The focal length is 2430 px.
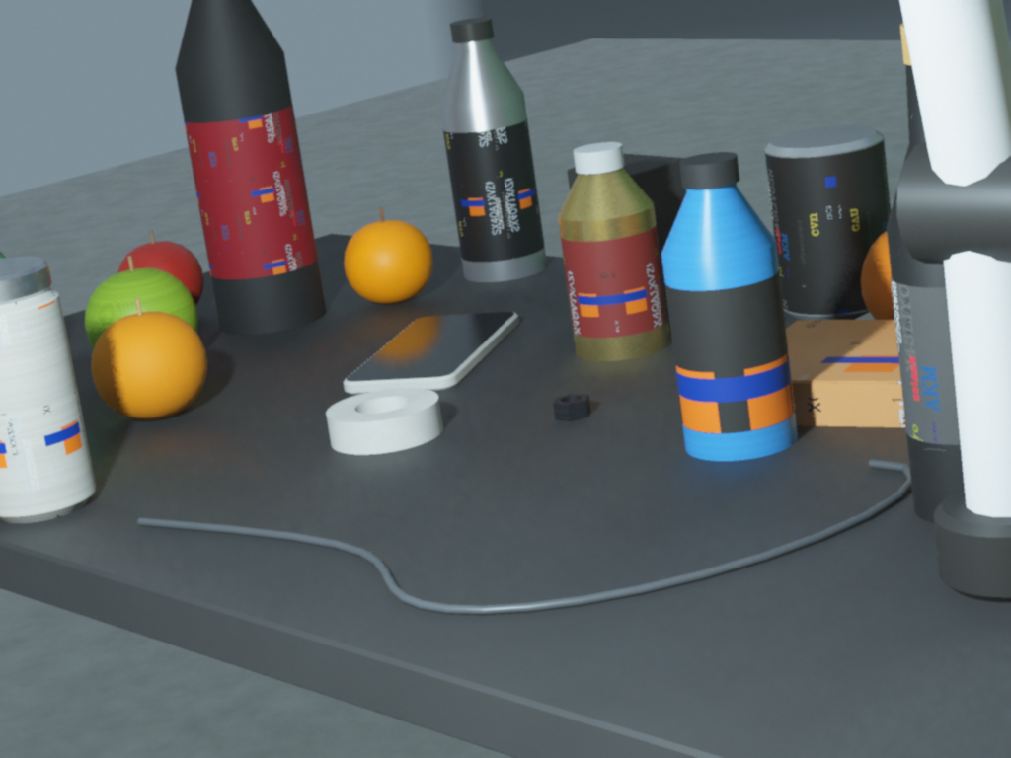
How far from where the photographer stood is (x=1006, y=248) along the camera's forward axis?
0.99m

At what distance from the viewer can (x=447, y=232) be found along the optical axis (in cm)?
507.6

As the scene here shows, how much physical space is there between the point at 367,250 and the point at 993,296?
75.1 centimetres

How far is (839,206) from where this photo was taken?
4.888 feet

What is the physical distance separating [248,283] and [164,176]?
4.64 m

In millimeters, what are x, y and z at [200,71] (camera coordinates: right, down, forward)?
(-206, -208, 1644)

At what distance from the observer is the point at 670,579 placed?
1.10 metres

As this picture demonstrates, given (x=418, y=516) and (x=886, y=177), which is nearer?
(x=418, y=516)

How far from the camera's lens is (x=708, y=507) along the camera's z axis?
3.953ft

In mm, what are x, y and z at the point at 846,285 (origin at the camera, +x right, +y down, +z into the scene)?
(211, -58, 1503)

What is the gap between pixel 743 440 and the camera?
1268 mm

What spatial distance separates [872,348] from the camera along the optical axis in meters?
1.35

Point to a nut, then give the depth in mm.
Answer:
(572, 407), 1380 mm

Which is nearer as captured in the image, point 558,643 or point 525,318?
point 558,643

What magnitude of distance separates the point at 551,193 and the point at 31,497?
158.96 inches

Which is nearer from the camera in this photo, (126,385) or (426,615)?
(426,615)

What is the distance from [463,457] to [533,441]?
41 mm

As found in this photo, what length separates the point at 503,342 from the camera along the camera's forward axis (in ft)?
5.16
